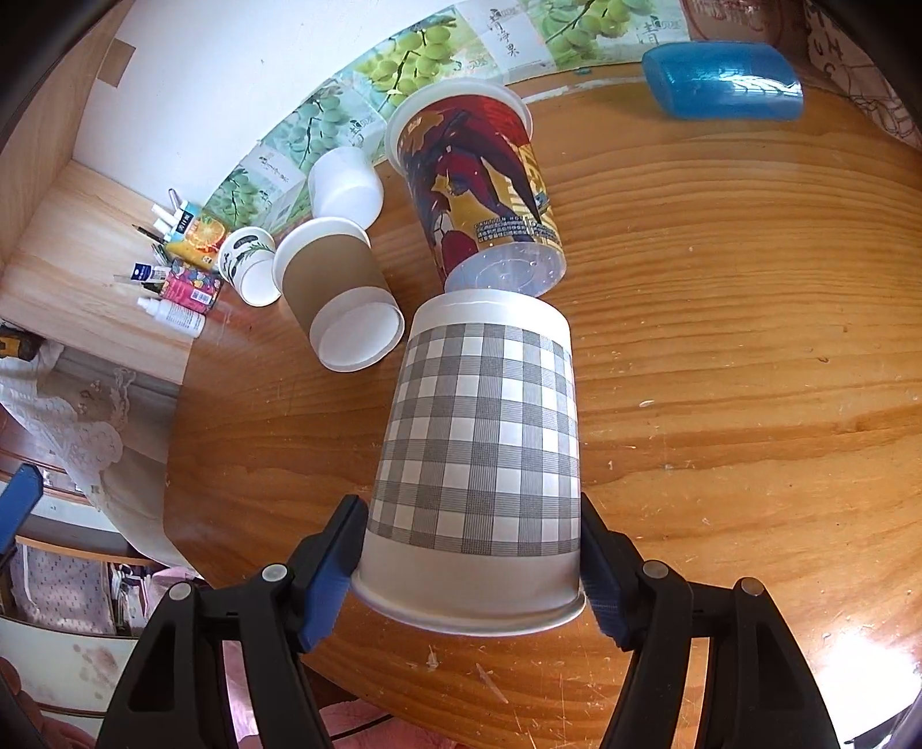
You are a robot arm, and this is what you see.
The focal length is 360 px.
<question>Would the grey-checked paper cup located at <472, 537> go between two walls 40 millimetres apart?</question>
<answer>No</answer>
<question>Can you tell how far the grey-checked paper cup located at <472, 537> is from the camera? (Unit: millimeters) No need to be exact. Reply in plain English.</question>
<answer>The depth of the grey-checked paper cup located at <472, 537> is 72 millimetres.</answer>
